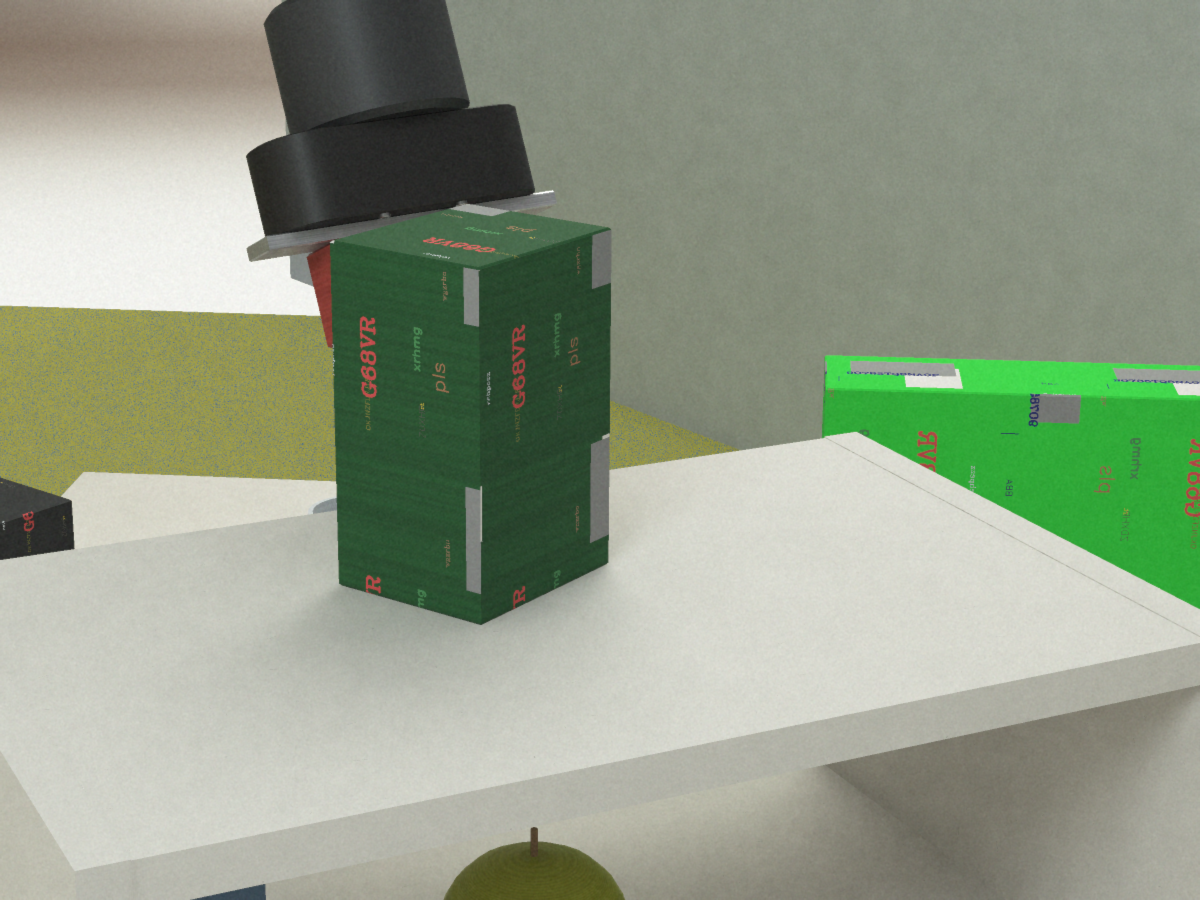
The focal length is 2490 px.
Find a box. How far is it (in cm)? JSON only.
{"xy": [471, 408], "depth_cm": 82.1}
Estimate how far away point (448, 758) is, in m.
0.743
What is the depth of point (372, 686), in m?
0.794
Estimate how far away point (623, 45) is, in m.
5.135
